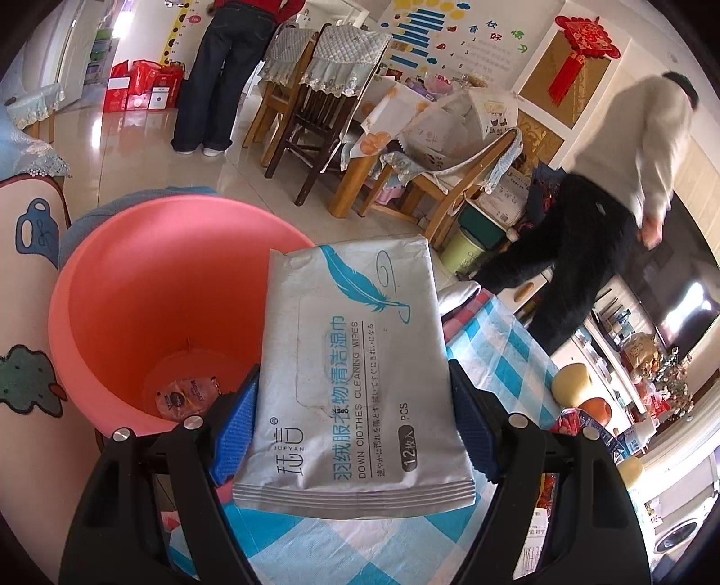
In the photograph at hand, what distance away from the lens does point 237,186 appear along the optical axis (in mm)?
1257

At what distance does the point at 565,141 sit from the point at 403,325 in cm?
186.7

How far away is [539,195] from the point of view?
115.9cm

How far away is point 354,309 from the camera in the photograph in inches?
4.83

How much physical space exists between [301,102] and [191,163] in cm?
71.3

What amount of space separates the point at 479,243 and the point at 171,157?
1895 mm

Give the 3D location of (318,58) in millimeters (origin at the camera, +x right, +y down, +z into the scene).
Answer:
(-170, -1069, 906)

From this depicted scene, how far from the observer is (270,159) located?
1414 mm

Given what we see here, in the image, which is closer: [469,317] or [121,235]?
[121,235]

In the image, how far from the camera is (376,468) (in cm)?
8.7

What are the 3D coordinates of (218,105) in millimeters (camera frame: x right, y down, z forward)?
(-786, -1073, 1158)

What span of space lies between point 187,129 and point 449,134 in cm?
144.0

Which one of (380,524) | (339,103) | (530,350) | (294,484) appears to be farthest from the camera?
(339,103)

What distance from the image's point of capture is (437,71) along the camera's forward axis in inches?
59.88

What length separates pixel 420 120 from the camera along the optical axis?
1.090 m

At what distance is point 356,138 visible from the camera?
3.707 ft
